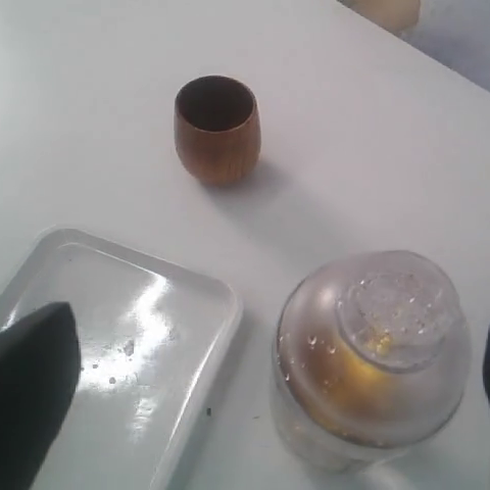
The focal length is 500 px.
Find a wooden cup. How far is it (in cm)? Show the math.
Pixel: (215, 107)
Edge pixels: (217, 76), (217, 185)
Apparent size = 185 − 76 = 109 px
Actual size ≈ 9.1 cm
Depth = focal length × actual size ÷ apparent size = 500 × 9.1 ÷ 109 = 41.7 cm
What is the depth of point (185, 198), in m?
0.449
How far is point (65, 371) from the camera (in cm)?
11.3
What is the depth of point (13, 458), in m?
0.095
